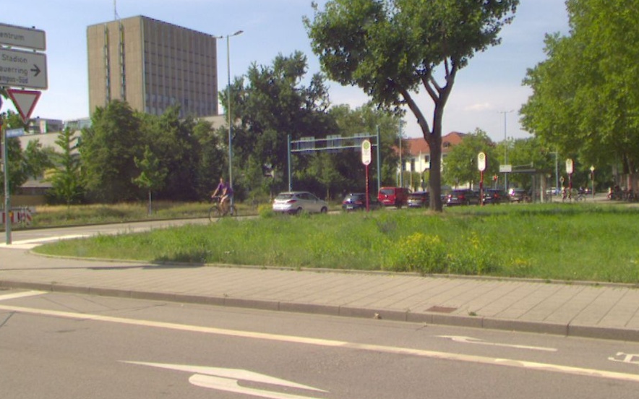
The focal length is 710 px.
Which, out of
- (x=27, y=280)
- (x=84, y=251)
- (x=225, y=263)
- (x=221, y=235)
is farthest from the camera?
(x=221, y=235)

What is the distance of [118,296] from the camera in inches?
470

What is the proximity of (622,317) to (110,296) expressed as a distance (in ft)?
25.8

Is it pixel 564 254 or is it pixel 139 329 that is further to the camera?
pixel 564 254

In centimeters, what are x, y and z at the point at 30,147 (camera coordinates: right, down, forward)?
(-2542, -438, 6185)

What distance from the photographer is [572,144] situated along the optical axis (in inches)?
2251

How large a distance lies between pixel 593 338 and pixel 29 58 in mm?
13122

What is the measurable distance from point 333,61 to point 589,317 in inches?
844

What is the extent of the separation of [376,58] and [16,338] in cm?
2158

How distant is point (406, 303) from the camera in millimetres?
9806

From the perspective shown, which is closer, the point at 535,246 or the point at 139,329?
the point at 139,329

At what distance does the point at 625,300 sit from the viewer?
9.71m

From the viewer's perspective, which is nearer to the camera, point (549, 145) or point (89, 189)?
point (549, 145)

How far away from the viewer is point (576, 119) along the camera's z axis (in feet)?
149

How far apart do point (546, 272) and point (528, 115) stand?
57297 mm

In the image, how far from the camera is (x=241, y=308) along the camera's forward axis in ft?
34.7

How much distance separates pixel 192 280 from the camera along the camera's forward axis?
41.8 feet

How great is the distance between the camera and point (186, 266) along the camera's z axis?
48.5 ft

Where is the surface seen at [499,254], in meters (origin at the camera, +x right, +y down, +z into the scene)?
(3.22, 0.96, 12.80)

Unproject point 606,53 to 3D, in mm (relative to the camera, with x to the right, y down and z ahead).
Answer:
(14420, -7086, 36223)

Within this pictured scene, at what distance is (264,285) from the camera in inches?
468

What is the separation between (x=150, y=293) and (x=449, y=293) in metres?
4.80

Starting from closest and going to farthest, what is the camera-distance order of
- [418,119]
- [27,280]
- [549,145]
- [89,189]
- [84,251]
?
[27,280] < [84,251] < [418,119] < [549,145] < [89,189]
